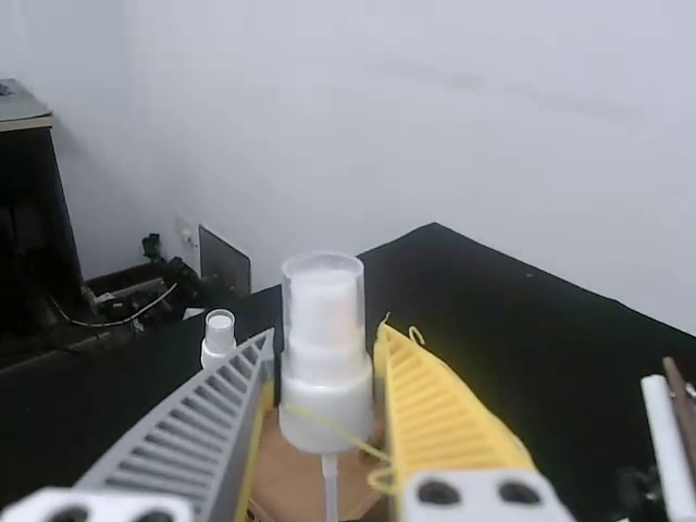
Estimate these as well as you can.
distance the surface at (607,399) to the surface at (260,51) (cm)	86.7
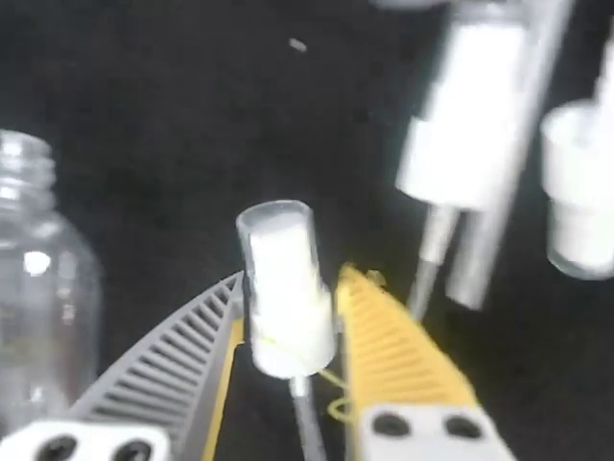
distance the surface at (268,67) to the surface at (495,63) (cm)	5.0
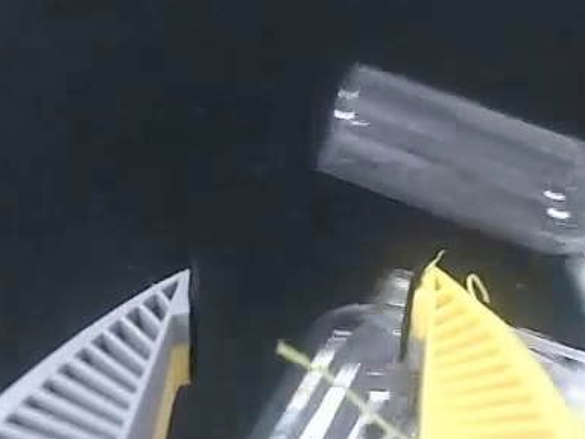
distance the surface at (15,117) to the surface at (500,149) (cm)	17.7
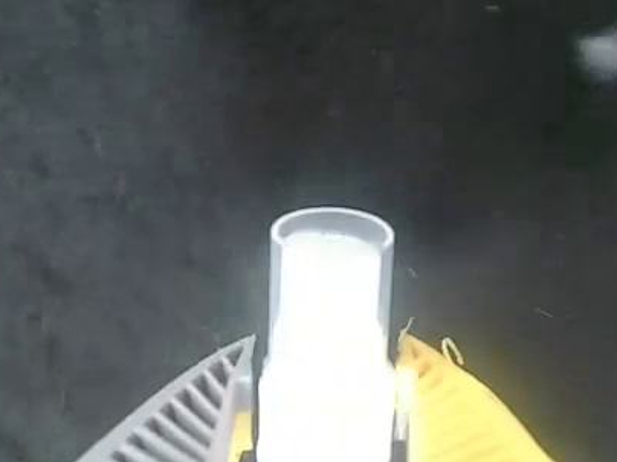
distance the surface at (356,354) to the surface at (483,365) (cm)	5.8
